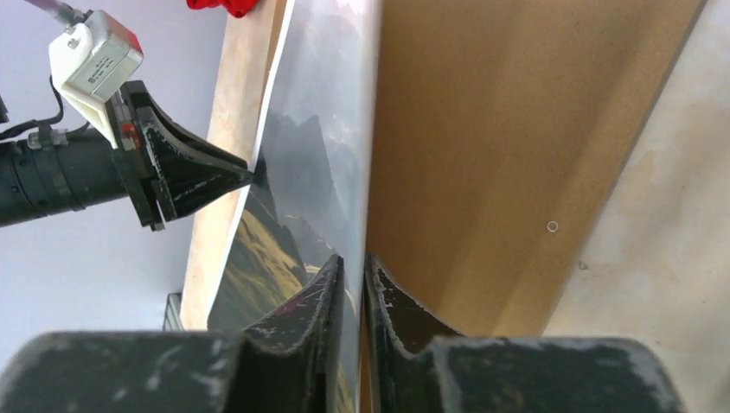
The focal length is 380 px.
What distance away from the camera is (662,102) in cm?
12.1

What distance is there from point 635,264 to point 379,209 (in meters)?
0.128

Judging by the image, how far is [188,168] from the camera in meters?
0.304

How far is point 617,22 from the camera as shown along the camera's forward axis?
0.431 ft

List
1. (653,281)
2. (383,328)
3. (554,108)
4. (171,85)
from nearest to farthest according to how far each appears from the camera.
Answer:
(383,328) → (653,281) → (554,108) → (171,85)

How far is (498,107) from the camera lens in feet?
0.547

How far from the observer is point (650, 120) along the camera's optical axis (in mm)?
124

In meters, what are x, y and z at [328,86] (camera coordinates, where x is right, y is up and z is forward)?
(-0.026, 0.085, 0.265)

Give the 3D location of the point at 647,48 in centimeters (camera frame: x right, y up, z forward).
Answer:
(9.5, 5.3, 12.5)

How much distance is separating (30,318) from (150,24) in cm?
44.3

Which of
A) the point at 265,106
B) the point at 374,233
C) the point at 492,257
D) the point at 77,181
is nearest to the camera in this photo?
the point at 492,257

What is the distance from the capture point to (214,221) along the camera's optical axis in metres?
0.460

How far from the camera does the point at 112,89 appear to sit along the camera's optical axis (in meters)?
0.228

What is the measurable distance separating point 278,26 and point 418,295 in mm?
267

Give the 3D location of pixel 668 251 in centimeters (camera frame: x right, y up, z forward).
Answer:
(9.8, -1.5, 11.9)

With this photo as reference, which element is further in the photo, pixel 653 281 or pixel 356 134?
pixel 356 134

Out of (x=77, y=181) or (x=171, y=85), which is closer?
(x=77, y=181)

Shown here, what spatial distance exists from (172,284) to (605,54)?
67.0 centimetres

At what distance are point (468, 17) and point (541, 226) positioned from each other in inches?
4.15

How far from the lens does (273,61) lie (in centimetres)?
33.8

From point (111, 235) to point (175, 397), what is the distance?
24.26 inches

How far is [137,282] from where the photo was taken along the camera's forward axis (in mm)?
589
